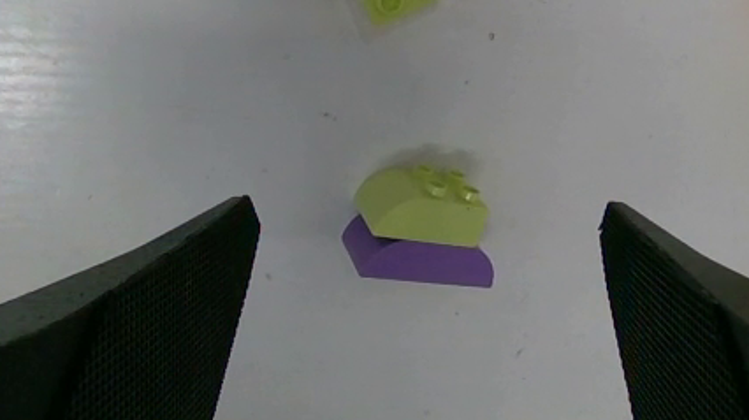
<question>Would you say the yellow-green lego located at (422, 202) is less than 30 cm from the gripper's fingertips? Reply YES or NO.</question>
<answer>YES.</answer>
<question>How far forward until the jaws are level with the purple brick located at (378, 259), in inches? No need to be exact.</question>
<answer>2 in.</answer>
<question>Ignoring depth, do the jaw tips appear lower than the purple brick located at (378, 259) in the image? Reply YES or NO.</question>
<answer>NO.</answer>
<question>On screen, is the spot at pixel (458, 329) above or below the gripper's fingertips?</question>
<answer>Below.</answer>
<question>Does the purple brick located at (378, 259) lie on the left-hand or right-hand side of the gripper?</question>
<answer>Left.</answer>
